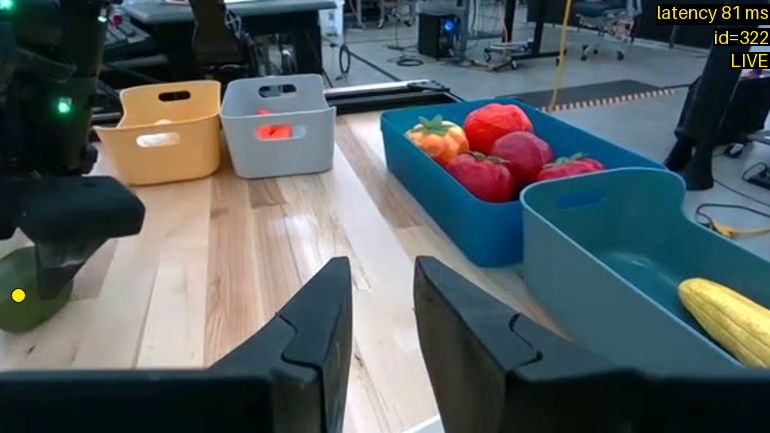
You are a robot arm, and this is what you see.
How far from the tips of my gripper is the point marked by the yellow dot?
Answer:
The point marked by the yellow dot is 31.8 cm away.
